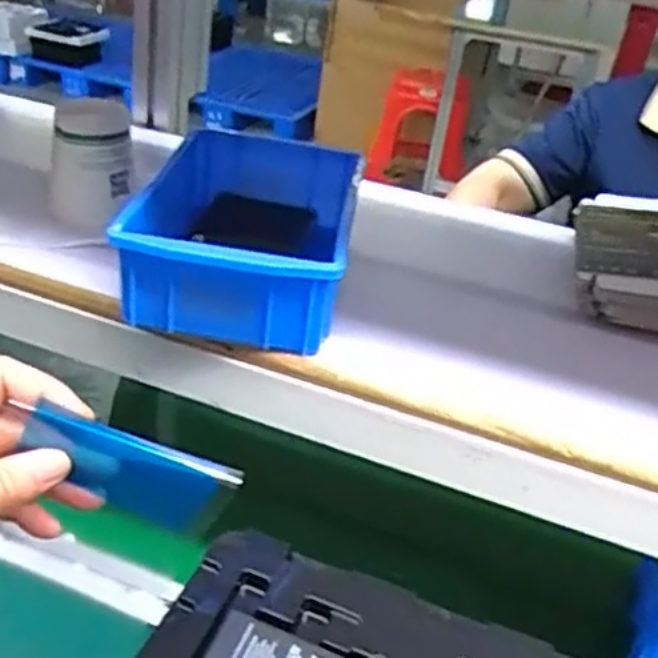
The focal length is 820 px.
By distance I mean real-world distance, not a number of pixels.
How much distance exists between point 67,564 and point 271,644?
25.7cm

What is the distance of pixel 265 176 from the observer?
1.946ft

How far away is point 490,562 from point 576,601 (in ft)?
0.265

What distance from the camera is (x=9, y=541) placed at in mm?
619

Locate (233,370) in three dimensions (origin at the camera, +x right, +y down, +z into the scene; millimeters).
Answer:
(-58, 26, 494)

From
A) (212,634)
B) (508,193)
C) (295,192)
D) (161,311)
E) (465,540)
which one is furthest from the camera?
(508,193)

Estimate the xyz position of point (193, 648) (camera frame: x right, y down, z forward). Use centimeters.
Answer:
(-6.9, 16.2, 41.0)

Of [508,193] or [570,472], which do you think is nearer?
[570,472]

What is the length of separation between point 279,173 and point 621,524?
0.325m

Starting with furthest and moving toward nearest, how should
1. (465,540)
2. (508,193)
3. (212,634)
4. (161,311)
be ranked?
(508,193), (465,540), (161,311), (212,634)

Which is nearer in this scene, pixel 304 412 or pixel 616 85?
pixel 304 412

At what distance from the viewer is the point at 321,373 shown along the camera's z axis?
470mm

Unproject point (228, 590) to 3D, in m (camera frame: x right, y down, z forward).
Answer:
(-0.056, 0.144, 0.446)

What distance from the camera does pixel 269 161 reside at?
591mm

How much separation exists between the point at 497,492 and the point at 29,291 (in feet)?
1.024

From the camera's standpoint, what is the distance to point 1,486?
0.314 meters

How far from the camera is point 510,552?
754 millimetres

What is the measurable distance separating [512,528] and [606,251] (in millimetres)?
293

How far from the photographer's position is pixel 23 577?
22.63 inches

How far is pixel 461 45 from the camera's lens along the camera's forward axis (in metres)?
2.624

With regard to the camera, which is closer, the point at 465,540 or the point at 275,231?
the point at 275,231

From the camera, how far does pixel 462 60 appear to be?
107.66 inches

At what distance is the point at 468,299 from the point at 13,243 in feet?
1.026
